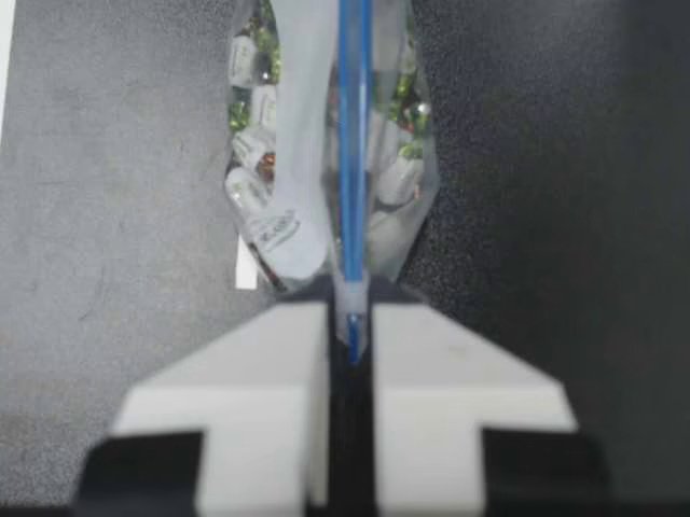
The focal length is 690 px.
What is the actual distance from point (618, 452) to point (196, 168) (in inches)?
8.47

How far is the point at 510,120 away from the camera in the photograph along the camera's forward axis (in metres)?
0.302

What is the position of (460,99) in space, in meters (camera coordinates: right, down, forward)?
(0.052, -0.074, 0.300)

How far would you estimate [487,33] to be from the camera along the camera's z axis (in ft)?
0.996

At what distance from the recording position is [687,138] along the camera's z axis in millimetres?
311

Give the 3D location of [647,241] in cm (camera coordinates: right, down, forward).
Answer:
(13.6, -1.2, 30.5)

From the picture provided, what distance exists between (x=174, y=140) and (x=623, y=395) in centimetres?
22.0

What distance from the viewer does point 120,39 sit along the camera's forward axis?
28.4 cm

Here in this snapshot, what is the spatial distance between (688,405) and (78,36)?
11.99 inches

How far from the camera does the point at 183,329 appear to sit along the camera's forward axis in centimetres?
27.7

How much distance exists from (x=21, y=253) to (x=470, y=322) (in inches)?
7.30

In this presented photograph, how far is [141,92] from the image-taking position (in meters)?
0.283

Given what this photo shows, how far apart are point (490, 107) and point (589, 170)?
53mm

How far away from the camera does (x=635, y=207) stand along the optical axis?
12.03 inches

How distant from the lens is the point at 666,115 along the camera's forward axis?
0.311 metres

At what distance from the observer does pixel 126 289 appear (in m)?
0.277

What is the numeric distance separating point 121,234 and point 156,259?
17mm

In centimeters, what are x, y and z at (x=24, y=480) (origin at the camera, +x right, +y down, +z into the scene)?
(-12.3, 8.3, 26.6)
